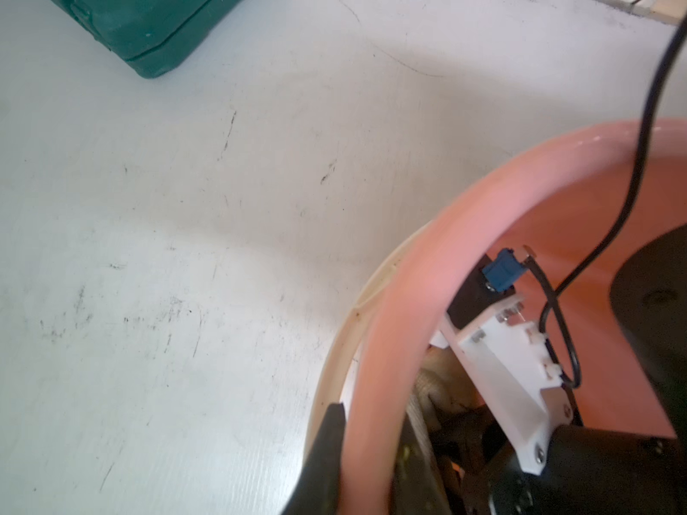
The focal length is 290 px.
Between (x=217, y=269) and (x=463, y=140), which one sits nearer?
(x=217, y=269)

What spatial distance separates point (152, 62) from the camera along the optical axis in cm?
25.4

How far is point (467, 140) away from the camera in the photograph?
276mm

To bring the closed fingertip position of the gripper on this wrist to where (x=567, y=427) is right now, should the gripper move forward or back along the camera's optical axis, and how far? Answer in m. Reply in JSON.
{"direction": "forward", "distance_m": 0.032}

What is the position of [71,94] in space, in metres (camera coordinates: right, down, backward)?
(-0.233, -0.132, -0.269)

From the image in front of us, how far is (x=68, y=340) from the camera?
0.241 m

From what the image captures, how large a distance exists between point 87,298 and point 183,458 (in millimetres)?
140

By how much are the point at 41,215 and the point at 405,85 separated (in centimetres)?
33.3

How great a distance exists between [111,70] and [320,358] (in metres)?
0.301

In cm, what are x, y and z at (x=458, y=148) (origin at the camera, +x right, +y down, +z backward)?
(11.5, -10.1, -27.5)

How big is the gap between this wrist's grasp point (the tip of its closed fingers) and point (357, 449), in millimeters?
23

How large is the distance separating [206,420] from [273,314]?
9.0 cm

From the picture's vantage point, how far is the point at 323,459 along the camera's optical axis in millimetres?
72

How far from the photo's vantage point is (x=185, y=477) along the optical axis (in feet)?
0.754

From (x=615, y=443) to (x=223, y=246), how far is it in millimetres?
270

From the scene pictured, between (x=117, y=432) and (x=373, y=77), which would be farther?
(x=373, y=77)

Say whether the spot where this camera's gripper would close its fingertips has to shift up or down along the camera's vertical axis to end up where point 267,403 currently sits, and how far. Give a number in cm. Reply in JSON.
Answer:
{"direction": "down", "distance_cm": 6.0}

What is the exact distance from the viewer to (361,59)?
0.284m

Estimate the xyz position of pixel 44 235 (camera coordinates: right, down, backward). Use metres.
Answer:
(-0.238, -0.016, -0.252)

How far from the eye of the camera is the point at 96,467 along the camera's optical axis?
0.229 metres

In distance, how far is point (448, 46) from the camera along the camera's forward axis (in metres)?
0.290

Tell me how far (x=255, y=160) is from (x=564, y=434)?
10.96 inches

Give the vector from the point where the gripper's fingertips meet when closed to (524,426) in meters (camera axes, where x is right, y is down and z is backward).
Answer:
(0.076, 0.023, -0.032)

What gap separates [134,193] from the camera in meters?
0.258
